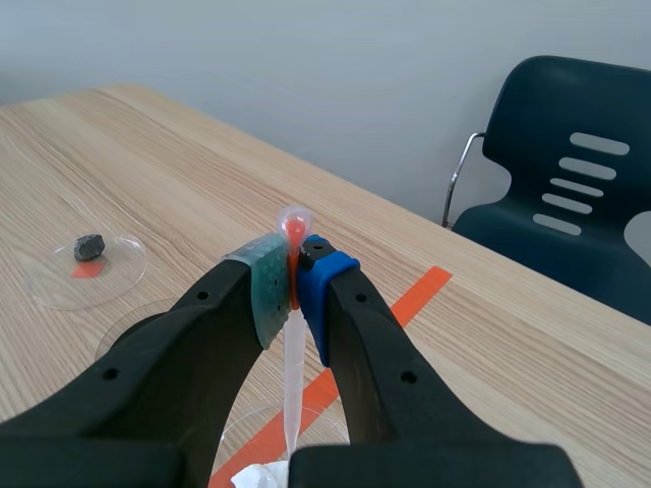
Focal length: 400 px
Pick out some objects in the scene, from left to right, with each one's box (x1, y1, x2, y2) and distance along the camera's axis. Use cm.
- clear plastic dish: [25, 232, 147, 310], 33.0 cm
- orange tape strip: [71, 260, 105, 279], 34.3 cm
- dark gray rock: [74, 235, 105, 261], 34.1 cm
- clear plastic dish: [95, 298, 178, 361], 31.5 cm
- orange tape strip: [209, 267, 452, 488], 24.0 cm
- clear plastic dish: [213, 404, 349, 488], 25.1 cm
- dark blue chair: [443, 56, 651, 324], 82.6 cm

